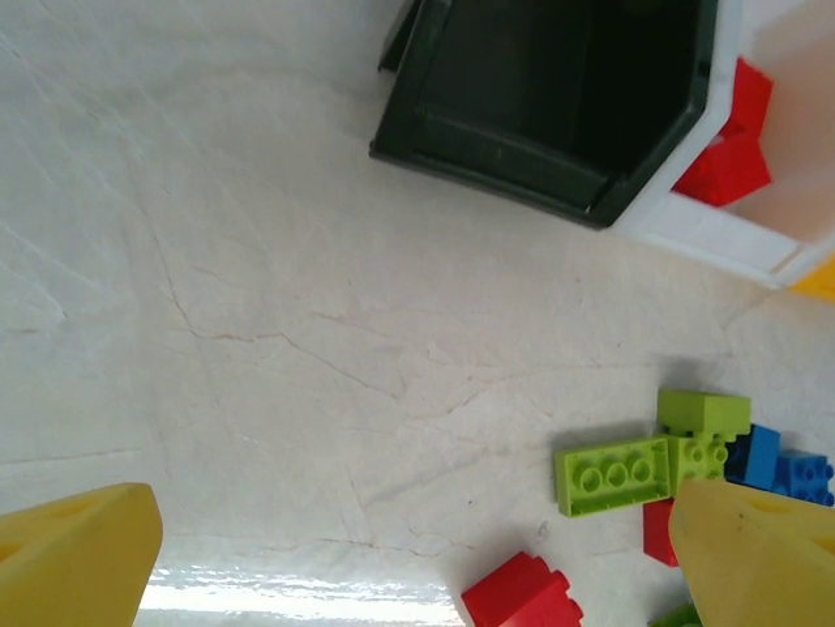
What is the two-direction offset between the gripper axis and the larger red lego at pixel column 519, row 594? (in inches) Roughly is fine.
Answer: right: 2 in, down: 6 in
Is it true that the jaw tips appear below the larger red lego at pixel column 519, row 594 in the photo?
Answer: no
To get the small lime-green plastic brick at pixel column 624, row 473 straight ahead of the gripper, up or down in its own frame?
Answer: down
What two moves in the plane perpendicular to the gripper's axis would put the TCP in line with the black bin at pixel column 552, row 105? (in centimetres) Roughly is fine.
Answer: right: 8 cm, up: 5 cm
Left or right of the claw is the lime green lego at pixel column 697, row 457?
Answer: right
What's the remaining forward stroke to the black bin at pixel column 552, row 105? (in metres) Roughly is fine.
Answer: 0.22 m
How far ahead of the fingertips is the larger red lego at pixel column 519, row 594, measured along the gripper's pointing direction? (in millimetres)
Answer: 82 mm
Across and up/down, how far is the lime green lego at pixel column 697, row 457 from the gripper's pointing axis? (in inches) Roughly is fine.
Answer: right: 6 in, down: 4 in
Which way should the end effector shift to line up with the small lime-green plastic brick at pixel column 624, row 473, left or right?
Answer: right
